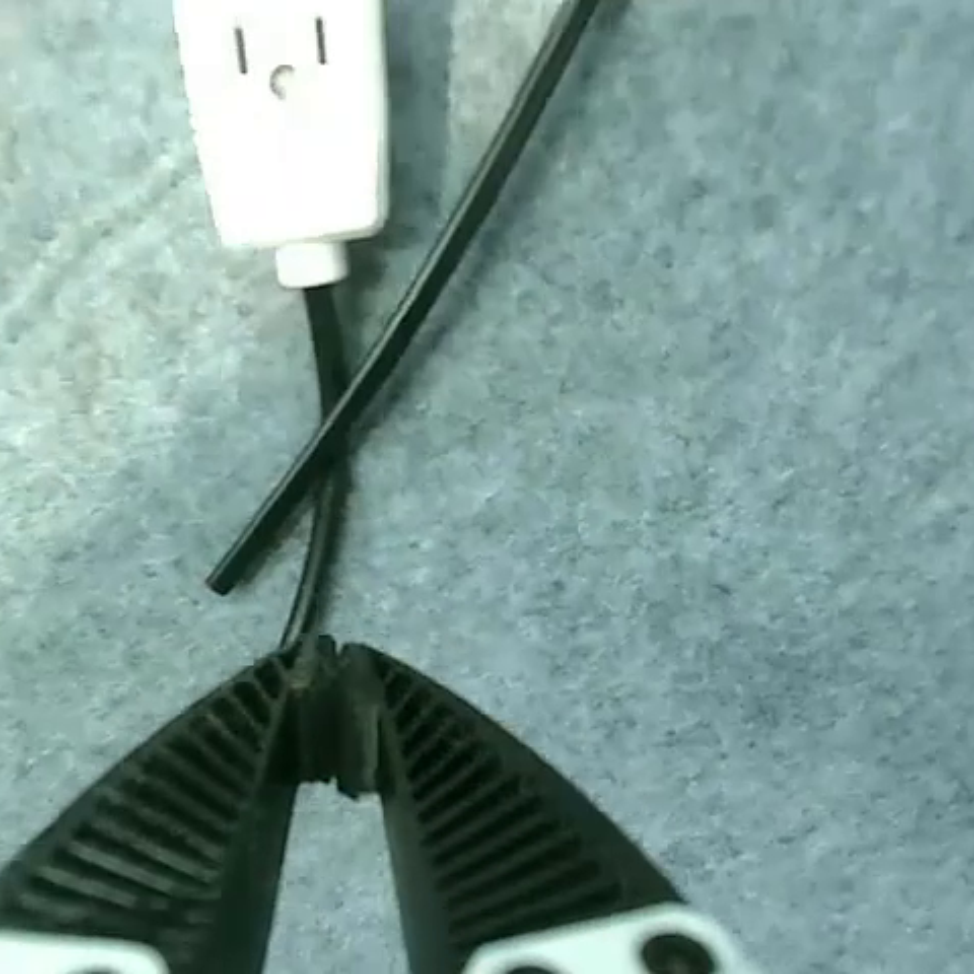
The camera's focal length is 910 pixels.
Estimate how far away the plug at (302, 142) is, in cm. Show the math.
True size ~ 3.0 cm
Opposite edges: (195, 144), (386, 141)
Apparent size = sqrt((386 - 195)**2 + (144 - 141)**2) = 191 px
Depth = focal length * true size / apparent size = 910 * 3.0 / 191 = 14.3 cm
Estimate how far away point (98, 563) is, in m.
0.191
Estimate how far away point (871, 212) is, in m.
0.170
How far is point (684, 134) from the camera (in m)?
0.166
